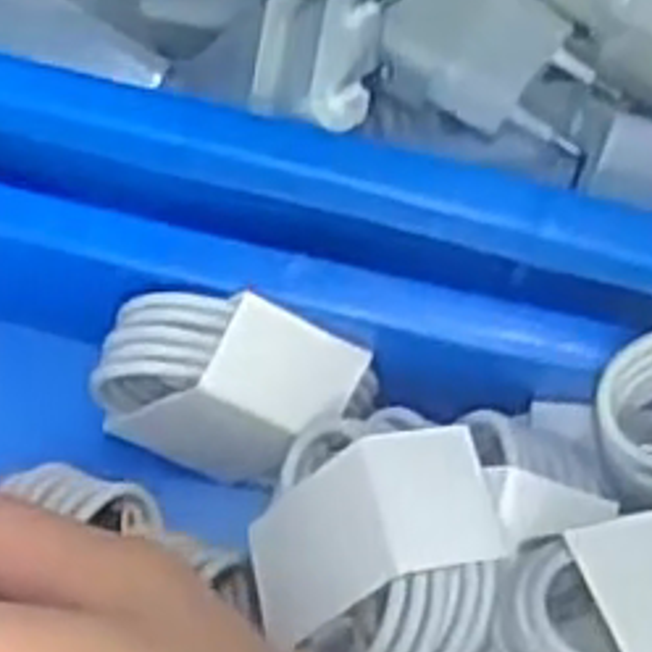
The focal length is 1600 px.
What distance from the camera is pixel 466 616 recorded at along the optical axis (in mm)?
317

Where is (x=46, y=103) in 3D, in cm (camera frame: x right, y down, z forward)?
(-5.7, -4.5, 32.7)

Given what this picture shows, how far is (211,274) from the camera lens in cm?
35.3

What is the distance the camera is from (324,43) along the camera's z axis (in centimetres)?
34.0

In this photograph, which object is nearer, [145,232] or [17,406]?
[145,232]

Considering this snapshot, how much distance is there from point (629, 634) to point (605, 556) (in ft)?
0.065

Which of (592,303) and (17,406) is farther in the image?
(17,406)

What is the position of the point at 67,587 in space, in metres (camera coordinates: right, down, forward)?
(-0.046, 0.047, 0.281)

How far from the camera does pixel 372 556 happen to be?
12.67 inches

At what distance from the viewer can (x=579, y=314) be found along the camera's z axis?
347 mm

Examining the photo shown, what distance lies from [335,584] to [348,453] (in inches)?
1.17

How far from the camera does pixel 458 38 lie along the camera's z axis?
357 millimetres

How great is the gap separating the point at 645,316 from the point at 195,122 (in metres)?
0.104

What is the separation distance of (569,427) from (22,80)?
0.141 meters

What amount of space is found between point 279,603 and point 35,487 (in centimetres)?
6.7

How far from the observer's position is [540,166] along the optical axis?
14.61 inches

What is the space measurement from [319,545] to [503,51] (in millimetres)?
119

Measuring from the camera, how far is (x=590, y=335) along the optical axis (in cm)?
34.9

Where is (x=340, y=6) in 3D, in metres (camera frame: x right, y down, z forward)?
(0.003, -0.066, 0.337)

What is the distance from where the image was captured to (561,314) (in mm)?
348
